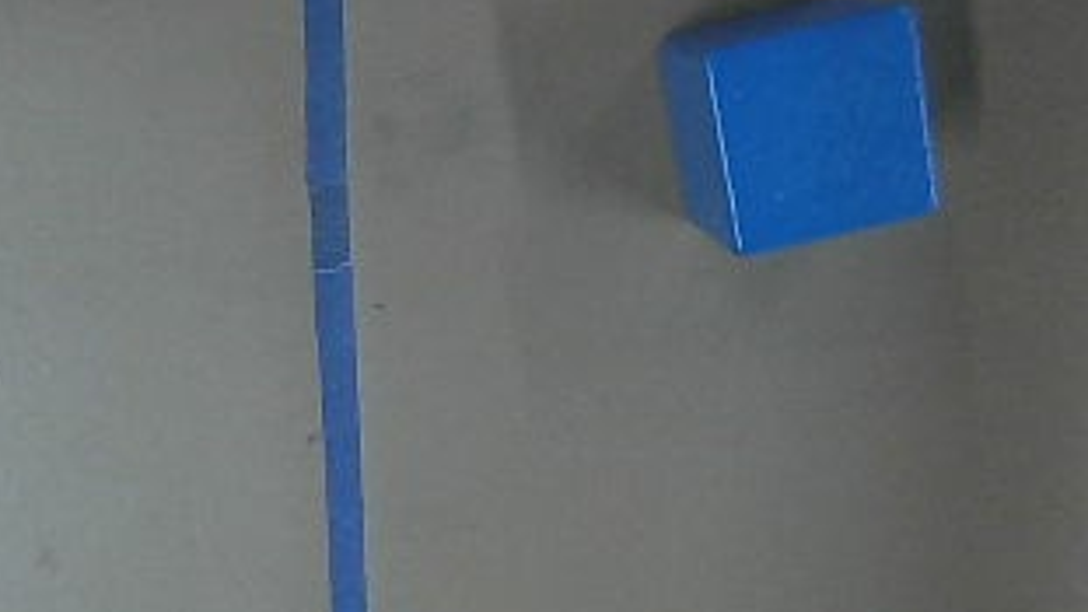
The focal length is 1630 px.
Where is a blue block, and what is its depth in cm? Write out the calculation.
Location: (795, 106)
Edges: (781, 12), (826, 235)
Size in pixels = sqrt((826 - 781)^2 + (235 - 12)^2) = 227 px
Actual size: about 5.3 cm
Depth = focal length * actual size / size in pixels = 1630 * 5.3 / 227 = 38.1 cm
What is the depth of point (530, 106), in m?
0.418
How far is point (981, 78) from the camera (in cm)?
42.1
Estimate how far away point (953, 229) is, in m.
0.432
